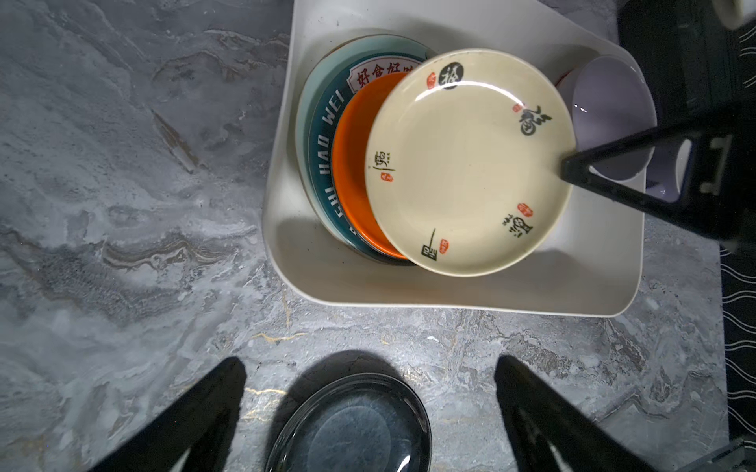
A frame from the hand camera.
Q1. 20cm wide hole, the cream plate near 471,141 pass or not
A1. Yes.

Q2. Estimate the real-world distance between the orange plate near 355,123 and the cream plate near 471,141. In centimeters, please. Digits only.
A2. 9.1

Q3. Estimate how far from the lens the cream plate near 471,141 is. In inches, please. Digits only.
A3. 8.0

